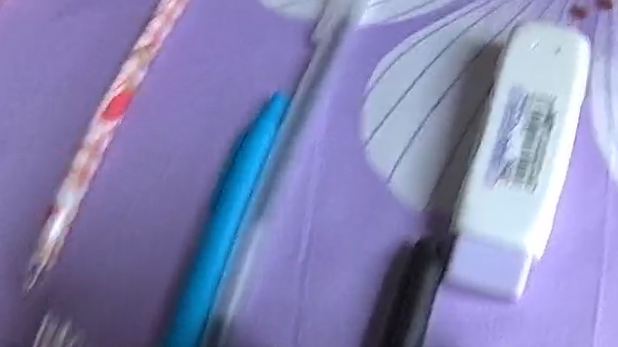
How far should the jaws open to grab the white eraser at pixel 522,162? 2.3 cm
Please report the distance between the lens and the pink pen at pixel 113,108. 17.7 cm
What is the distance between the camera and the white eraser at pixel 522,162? 13.6 cm
